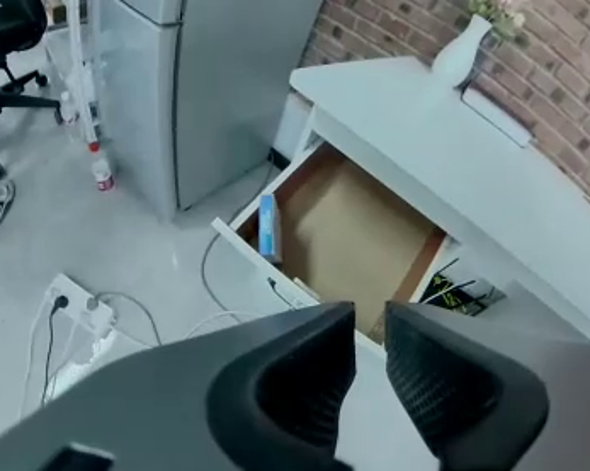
Operator: From where this photo was taken, how far away is point column 167, row 169?
Robot: From the viewpoint of this photo, point column 167, row 169 is 0.803 metres away.
Operator: depth from camera for the table @ column 505, row 191
Robot: The distance from the camera to the table @ column 505, row 191 is 0.330 metres.
Operator: Determine whether point column 414, row 9 or point column 194, row 169 is closer to the camera.
Robot: Of point column 414, row 9 and point column 194, row 169, the camera is closer to point column 414, row 9.
Operator: closer one? point column 141, row 225 / point column 320, row 77
Robot: Between point column 141, row 225 and point column 320, row 77, the one closer to the camera is point column 320, row 77.
Operator: Camera-to-point column 254, row 84 range?
Robot: In this image, the depth of point column 254, row 84 is roughly 0.801 metres.
Operator: Where along the depth axis is point column 213, row 247, counting from the camera?
Robot: From the viewpoint of this photo, point column 213, row 247 is 1.043 metres away.
Operator: Find the distance between the table @ column 505, row 191 and point column 213, row 247.
Robot: Measured in 3D, the distance from the table @ column 505, row 191 to point column 213, row 247 is 0.979 metres.
Operator: What's the spatial distance between point column 141, row 225 and point column 414, row 9?
Robot: In the real scene, point column 141, row 225 and point column 414, row 9 are separated by 1.255 metres, point to point.
